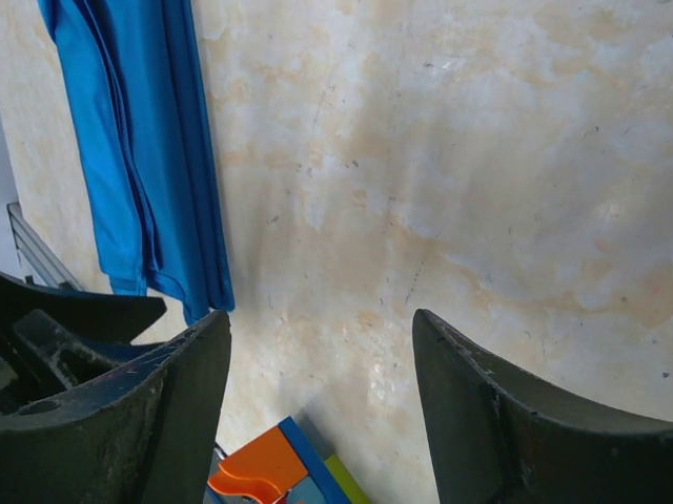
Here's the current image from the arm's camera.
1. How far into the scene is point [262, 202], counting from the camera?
24.0 cm
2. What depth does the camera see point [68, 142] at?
41.6 cm
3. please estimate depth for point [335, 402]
24.5 cm
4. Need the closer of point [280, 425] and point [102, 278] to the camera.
point [280, 425]
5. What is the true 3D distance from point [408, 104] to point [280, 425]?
18.9 cm
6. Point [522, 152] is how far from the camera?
14.1 cm
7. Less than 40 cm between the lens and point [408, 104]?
yes
